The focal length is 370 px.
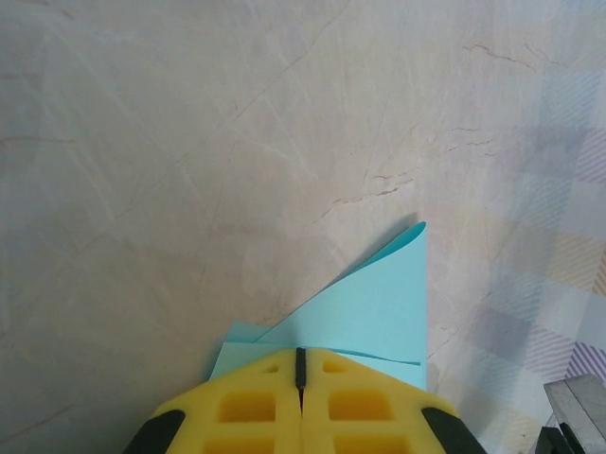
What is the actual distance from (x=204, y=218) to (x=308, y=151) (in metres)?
0.028

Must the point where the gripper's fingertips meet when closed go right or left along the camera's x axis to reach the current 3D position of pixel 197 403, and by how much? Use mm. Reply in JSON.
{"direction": "left", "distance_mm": 18}

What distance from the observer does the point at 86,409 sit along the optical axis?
6.0cm

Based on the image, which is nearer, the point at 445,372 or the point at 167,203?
the point at 167,203

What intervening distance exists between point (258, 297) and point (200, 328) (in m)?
0.014

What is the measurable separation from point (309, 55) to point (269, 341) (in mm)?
63

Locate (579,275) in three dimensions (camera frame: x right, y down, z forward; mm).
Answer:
(318, 54, 415)

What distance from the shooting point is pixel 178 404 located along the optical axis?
64 millimetres

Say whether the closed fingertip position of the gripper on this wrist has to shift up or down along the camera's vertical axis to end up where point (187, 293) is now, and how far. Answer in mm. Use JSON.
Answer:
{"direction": "up", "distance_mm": 23}

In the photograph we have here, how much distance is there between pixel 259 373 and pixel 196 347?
0.014 m

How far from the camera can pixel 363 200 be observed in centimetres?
9.9

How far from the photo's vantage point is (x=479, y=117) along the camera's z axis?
136mm

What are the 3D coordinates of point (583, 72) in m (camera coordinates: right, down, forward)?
(0.173, -0.094, 0.222)

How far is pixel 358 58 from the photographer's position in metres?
0.085

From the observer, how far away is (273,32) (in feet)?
0.222

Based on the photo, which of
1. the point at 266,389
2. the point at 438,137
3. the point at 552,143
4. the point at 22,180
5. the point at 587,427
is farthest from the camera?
the point at 552,143

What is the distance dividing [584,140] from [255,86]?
30.3cm

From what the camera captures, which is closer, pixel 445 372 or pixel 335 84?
pixel 335 84

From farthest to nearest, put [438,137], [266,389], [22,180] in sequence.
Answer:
[438,137] → [266,389] → [22,180]

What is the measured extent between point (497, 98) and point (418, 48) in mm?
63

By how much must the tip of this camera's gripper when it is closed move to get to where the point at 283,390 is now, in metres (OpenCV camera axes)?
(-0.003, -0.005, -0.024)

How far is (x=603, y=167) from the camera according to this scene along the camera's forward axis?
1.181 feet

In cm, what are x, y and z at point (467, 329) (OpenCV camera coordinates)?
(8.5, 5.1, 18.5)

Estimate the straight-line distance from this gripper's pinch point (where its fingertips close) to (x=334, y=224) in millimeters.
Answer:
37

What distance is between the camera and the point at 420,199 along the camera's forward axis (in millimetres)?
120

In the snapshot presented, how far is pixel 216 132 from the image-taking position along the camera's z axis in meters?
0.065
